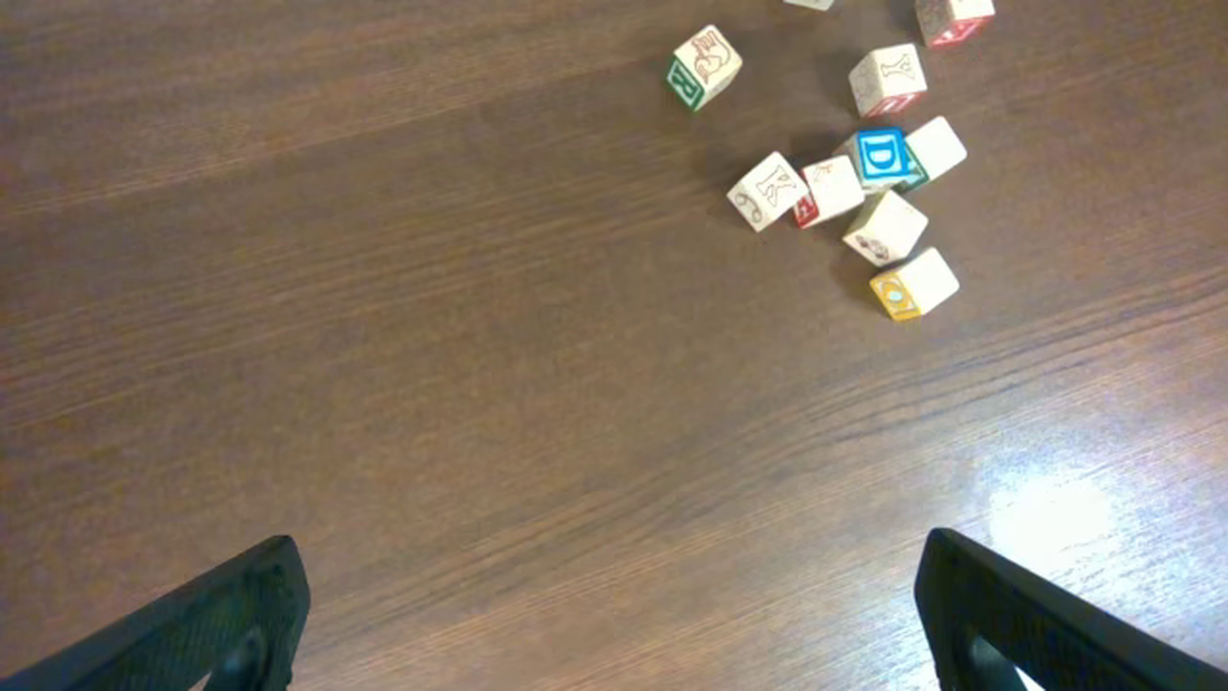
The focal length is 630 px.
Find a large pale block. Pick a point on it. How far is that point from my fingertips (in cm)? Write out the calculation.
Where the fingertips would meet: pixel (609, 567), depth ≈ 9.5 cm
Large pale block: pixel (770, 190), depth ≈ 35.8 cm
Forward = object depth − fingertip depth = 35.8 − 9.5 = 26.3 cm
Right of the fingertips ≈ 9.0 cm
Down from the fingertips ≈ -12.3 cm
Distance = √(forward² + right² + down²) = √(26.3² + 9.0² + (-12.3)²) = 30.4 cm
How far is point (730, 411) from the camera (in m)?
0.372
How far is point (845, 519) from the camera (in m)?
0.375
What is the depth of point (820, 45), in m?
0.407
